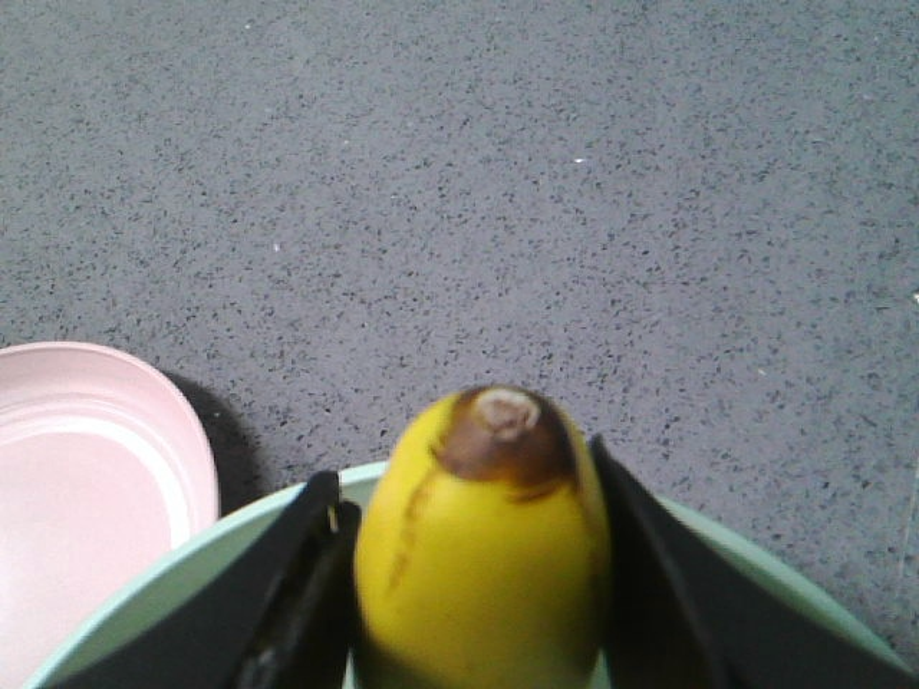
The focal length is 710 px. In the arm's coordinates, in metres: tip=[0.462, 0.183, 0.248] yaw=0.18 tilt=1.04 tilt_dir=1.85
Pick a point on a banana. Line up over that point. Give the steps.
Banana: pixel (483, 556)
Spot straight below the gripper: (473, 522)
Gap right in the image: about 0.005 m
Gap up in the image: about -0.015 m
Image right, in the arm's axes = (cos(yaw), sin(yaw)) = (cos(0.18), sin(0.18)) = (0.984, 0.179)
Image up, in the arm's axes = (-sin(yaw), cos(yaw)) = (-0.179, 0.984)
Move = gap right * image right + gap up * image up = 0.005 * (0.984, 0.179) + (-0.015) * (-0.179, 0.984) = (0.008, -0.014) m
New position = tip + move = (0.462, 0.183) + (0.008, -0.014) = (0.470, 0.169) m
Length of the move = sqrt(0.008^2 + (-0.014)^2) = 0.016 m
Lined up already (within 0.02 m)? 0.016 < 0.02, so yes
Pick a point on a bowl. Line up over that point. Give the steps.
Bowl: pixel (161, 589)
Spot straight below the gripper: (473, 522)
Gap right in the image: about -0.071 m
Gap up in the image: about 0.003 m
Image right, in the arm's axes = (cos(yaw), sin(yaw)) = (cos(0.18), sin(0.18)) = (0.984, 0.179)
Image up, in the arm's axes = (-sin(yaw), cos(yaw)) = (-0.179, 0.984)
Move = gap right * image right + gap up * image up = -0.071 * (0.984, 0.179) + 0.003 * (-0.179, 0.984) = (-0.070, -0.010) m
New position = tip + move = (0.462, 0.183) + (-0.070, -0.010) = (0.392, 0.173) m
Length of the move = sqrt((-0.070)^2 + (-0.010)^2) = 0.071 m
Lined up already (within 0.02 m)? 0.071 >= 0.02, so no
